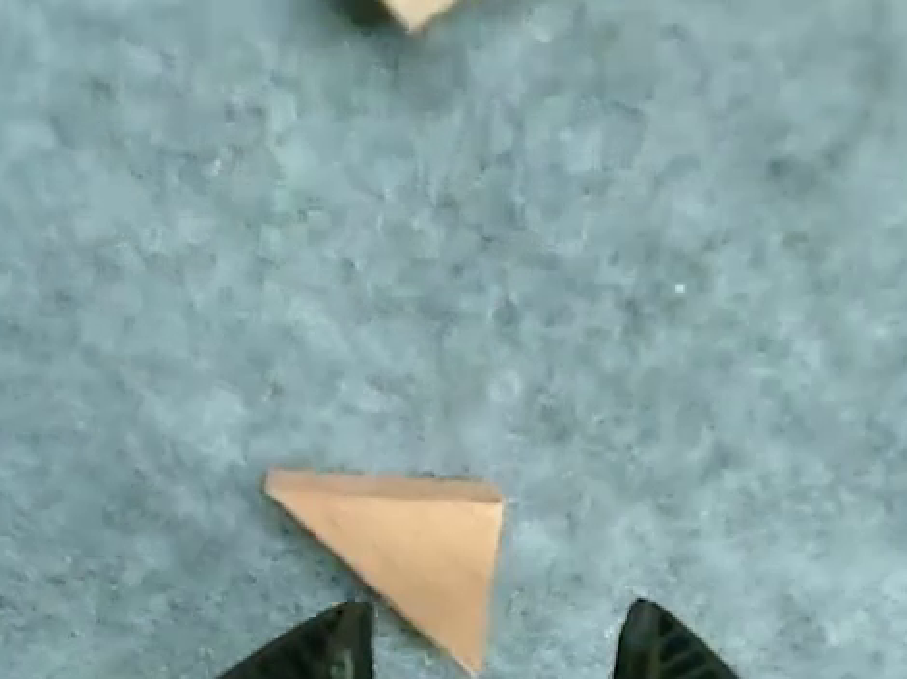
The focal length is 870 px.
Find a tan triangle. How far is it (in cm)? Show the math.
Position in the image: (400, 543)
Edge pixels: (364, 582), (458, 479)
Size in pixels = sqrt((458 - 364)^2 + (582 - 479)^2) = 139 px
Physical size ≈ 2.1 cm
Depth = focal length * physical size / size in pixels = 870 * 2.1 / 139 = 13.1 cm
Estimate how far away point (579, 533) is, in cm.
14.0
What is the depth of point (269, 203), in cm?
11.6
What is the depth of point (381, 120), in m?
0.111
